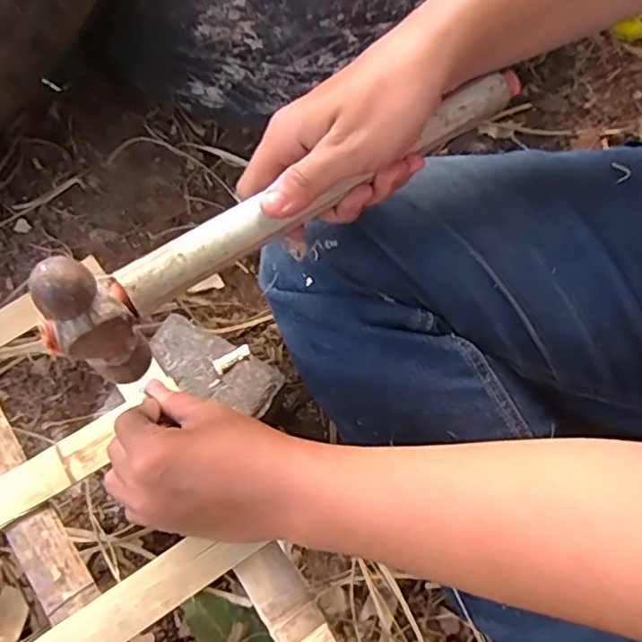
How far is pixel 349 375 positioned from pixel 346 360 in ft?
0.034

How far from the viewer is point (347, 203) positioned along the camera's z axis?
336 mm

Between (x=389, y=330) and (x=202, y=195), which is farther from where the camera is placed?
(x=202, y=195)

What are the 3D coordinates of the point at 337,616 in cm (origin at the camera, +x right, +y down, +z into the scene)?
(1.1, 20.2, 41.8)

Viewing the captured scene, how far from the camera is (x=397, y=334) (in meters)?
0.367

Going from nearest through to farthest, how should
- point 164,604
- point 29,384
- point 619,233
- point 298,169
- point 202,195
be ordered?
point 298,169 → point 164,604 → point 619,233 → point 29,384 → point 202,195

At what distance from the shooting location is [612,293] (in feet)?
1.257

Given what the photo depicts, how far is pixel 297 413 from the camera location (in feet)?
1.596

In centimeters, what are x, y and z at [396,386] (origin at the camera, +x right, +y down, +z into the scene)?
(4.6, 3.9, 36.7)

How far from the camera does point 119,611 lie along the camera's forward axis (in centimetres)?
34.9

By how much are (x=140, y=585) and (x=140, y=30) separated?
409mm

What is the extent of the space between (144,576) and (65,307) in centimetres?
18.0

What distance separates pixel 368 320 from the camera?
373 millimetres

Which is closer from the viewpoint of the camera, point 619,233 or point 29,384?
point 619,233

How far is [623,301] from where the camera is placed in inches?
15.11

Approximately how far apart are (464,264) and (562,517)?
0.174 metres

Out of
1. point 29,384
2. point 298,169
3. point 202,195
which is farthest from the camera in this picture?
point 202,195

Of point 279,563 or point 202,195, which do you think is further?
point 202,195

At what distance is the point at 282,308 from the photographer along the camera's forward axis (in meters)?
0.406

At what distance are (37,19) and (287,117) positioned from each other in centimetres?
19.6

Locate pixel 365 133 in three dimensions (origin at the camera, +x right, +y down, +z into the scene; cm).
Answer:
(2.2, -9.2, 30.0)

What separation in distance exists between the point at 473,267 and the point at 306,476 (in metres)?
0.163

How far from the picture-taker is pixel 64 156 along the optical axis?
590 millimetres
